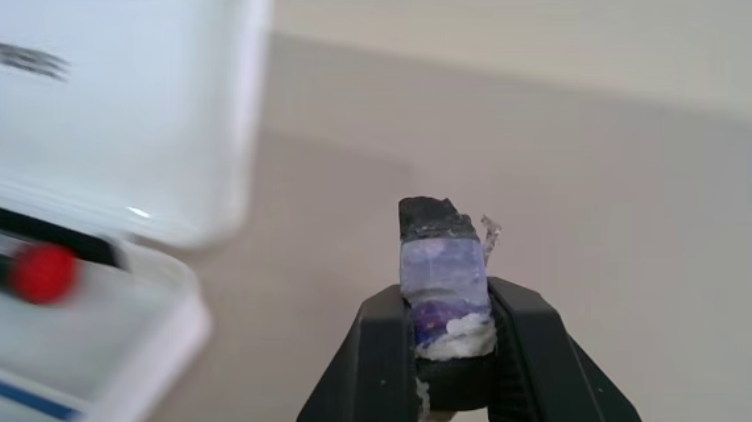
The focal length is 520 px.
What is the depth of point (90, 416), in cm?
12.0
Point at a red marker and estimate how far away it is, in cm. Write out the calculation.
Position in the image: (34, 272)
Edges: (20, 297), (34, 242)
Size in the image = sqrt((34 - 20)**2 + (297 - 242)**2) = 57 px
Actual size ~ 1.8 cm
Distance from the camera = focal length * actual size / size in the image = 520 * 1.8 / 57 = 16.4 cm
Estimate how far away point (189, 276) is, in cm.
17.0
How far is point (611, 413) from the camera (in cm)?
6.4
